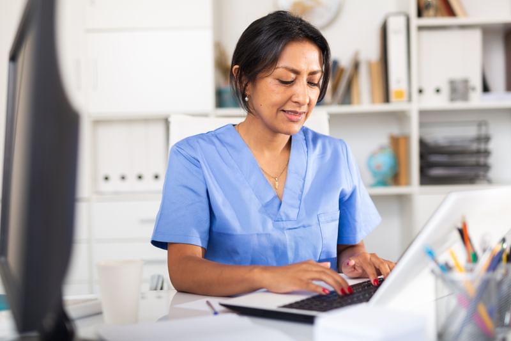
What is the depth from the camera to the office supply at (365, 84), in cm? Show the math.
Edges: (363, 59), (366, 104)
Physical span across the line of sight ≈ 21.6 cm
Apparent span = sqrt((366 - 363)^2 + (104 - 59)^2) = 45 px
Focal length ≈ 600 px
Depth = focal length * physical span / apparent span = 600 * 21.6 / 45 = 288.0 cm
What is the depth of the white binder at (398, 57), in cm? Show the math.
Edges: (396, 13), (398, 102)
Physical span across the line of sight ≈ 39.6 cm
Apparent span = sqrt((398 - 396)^2 + (102 - 13)^2) = 89 px
Depth = focal length * physical span / apparent span = 600 * 39.6 / 89 = 267.0 cm
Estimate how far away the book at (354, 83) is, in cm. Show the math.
Edges: (356, 63), (357, 104)
Physical span across the line of sight ≈ 19.3 cm
Apparent span = sqrt((357 - 356)^2 + (104 - 63)^2) = 41 px
Depth = focal length * physical span / apparent span = 600 * 19.3 / 41 = 282.4 cm
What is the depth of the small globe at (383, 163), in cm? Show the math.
Edges: (384, 145), (383, 186)
Physical span across the line of sight ≈ 19.1 cm
Apparent span = sqrt((384 - 383)^2 + (186 - 145)^2) = 41 px
Depth = focal length * physical span / apparent span = 600 * 19.1 / 41 = 279.5 cm
